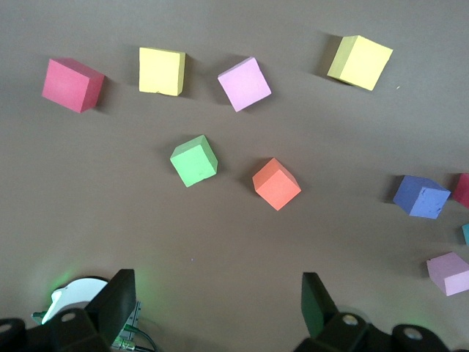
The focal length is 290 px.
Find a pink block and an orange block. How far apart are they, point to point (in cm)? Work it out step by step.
Pink block: pixel (72, 84), depth ≈ 42.7 cm
Orange block: pixel (275, 185), depth ≈ 50.9 cm
Difference across the image ≈ 35.5 cm
Depth difference = 50.9 - 42.7 = 8.2 cm
Distance = √(difference across the image² + depth difference²) = √(35.5² + 8.2²) = 36.4 cm
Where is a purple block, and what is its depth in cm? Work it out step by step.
Pixel: (243, 82)
Edge pixels: (235, 66), (254, 102)
Apparent size = √((254 - 235)² + (102 - 66)²) = 41 px
True size ≈ 6.1 cm
Distance = focal length × true size / apparent size = 290 × 6.1 / 41 = 43.1 cm
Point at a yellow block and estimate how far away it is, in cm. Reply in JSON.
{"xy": [360, 59], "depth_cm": 42.6}
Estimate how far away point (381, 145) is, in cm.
54.9
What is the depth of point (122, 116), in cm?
50.8
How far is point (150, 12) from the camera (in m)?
0.444
